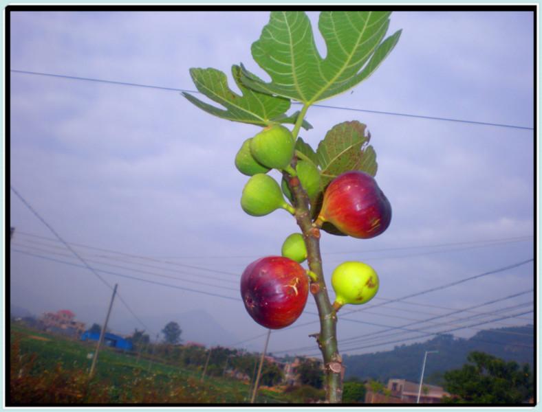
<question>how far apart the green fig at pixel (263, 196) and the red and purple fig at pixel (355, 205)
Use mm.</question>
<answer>They're about 73 millimeters apart.</answer>
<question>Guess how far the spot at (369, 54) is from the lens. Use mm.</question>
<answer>Roughly 398 millimeters.</answer>
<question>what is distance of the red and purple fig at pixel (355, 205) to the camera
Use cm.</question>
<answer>About 40.2 centimeters from the camera.</answer>
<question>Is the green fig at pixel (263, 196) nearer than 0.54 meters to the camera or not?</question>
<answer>yes</answer>
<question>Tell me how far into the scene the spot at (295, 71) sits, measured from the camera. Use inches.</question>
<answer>Roughly 15.9 inches.</answer>
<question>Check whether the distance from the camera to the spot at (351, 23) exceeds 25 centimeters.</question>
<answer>yes</answer>
